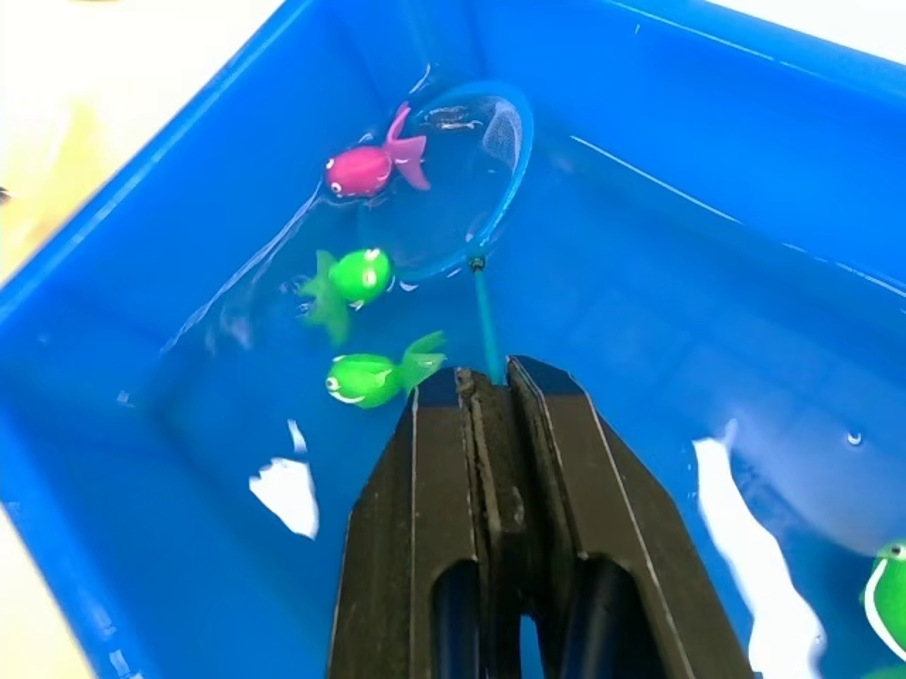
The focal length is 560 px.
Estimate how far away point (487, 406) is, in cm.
7.6
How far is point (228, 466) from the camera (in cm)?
17.9
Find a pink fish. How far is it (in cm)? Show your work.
Location: (360, 170)
Edges: (340, 154), (423, 146)
Size in the image = sqrt((423 - 340)**2 + (154 - 146)**2) = 83 px
Real size ~ 3.0 cm
Depth = focal length * real size / size in the image = 560 * 3.0 / 83 = 20.2 cm
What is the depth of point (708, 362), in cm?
15.2
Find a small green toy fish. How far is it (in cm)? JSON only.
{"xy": [357, 279], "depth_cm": 17.5}
